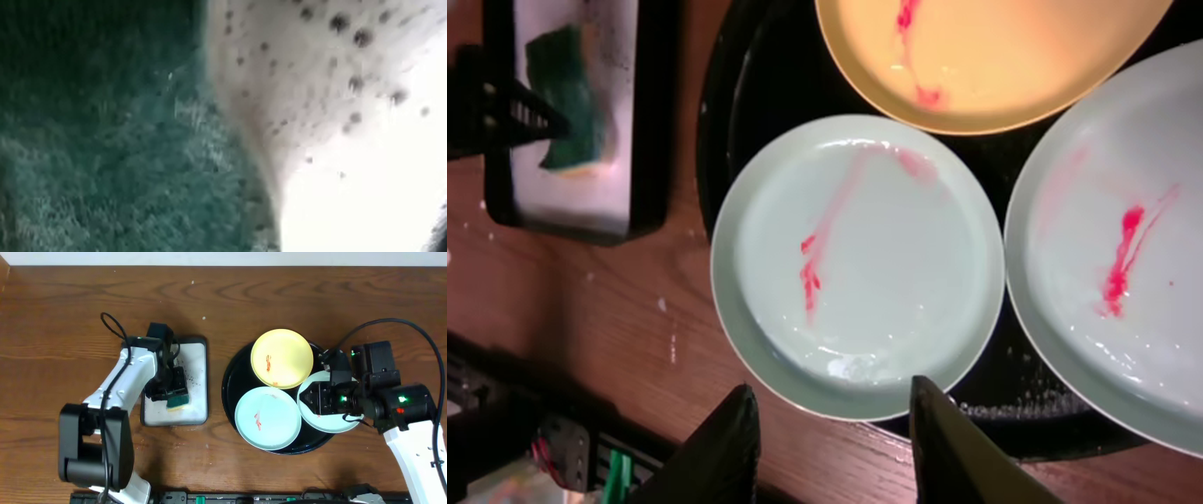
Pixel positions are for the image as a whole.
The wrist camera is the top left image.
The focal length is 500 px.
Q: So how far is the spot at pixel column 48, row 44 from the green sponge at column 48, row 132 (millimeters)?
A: Estimated: 17 mm.
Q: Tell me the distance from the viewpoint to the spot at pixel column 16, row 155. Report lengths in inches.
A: The camera is 3.6 in from the spot at pixel column 16, row 155.
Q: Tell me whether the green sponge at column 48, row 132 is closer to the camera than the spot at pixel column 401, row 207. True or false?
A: True.
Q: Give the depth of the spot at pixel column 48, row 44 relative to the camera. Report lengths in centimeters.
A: 8.6 cm from the camera.
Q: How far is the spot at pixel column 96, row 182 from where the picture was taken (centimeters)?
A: Around 9.8 cm.
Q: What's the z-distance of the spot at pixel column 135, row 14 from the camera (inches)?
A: I'd say 3.5 in.
